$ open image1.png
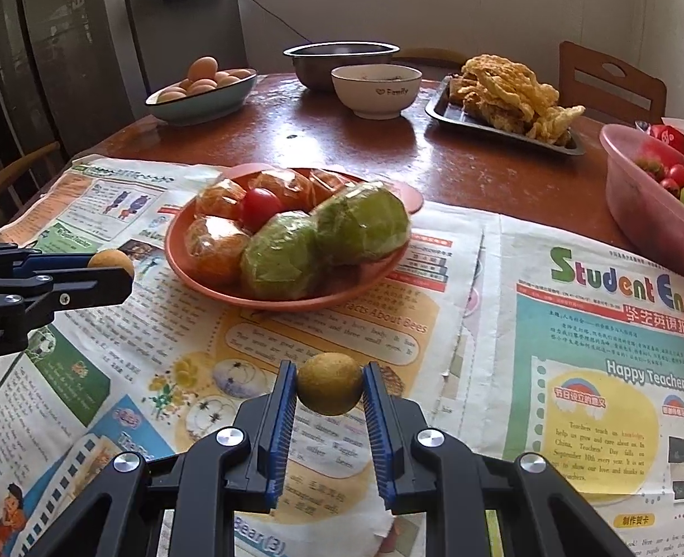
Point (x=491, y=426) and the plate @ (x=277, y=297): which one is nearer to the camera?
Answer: Point (x=491, y=426) is closest.
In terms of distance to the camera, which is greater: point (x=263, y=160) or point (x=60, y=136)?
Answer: Point (x=60, y=136) is the more distant one.
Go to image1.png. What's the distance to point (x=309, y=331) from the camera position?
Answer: Approximately 7.1 inches.
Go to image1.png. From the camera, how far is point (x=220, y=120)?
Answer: It's about 17.4 inches away.
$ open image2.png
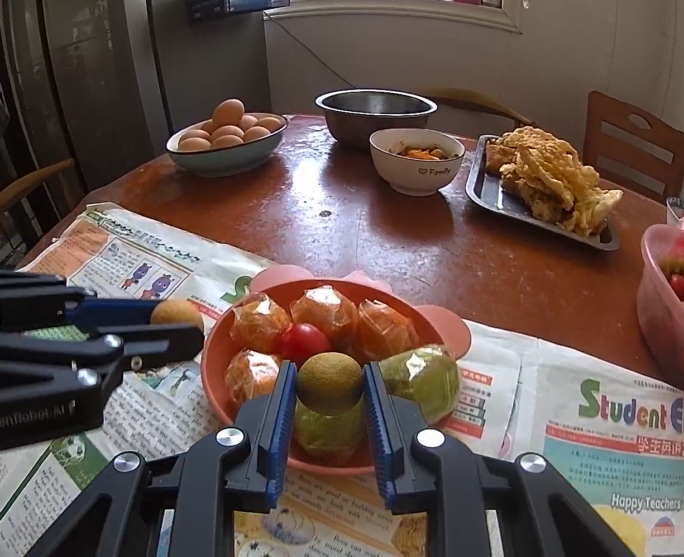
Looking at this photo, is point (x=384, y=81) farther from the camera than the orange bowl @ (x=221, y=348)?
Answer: yes
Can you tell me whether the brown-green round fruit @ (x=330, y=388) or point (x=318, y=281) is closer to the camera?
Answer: The brown-green round fruit @ (x=330, y=388) is nearer.
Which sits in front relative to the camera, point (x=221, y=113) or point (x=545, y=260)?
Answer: Point (x=545, y=260).
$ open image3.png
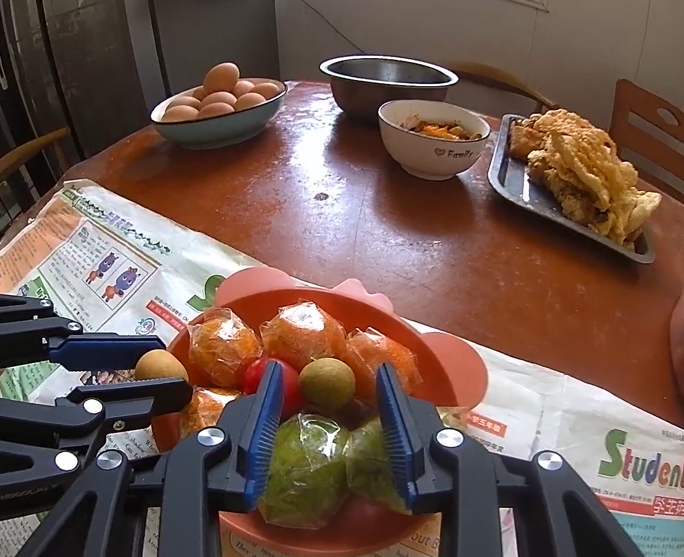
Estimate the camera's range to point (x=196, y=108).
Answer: 15.3 inches or so.
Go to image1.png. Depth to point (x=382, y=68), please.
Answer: Its depth is about 16.5 inches.
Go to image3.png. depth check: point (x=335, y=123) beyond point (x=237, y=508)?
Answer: yes
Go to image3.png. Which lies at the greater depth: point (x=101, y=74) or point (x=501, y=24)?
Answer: I think point (x=501, y=24).
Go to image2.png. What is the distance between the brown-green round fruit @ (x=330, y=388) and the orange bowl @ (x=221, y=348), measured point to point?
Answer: 4.9 inches or so.
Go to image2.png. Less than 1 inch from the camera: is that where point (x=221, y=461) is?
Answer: no
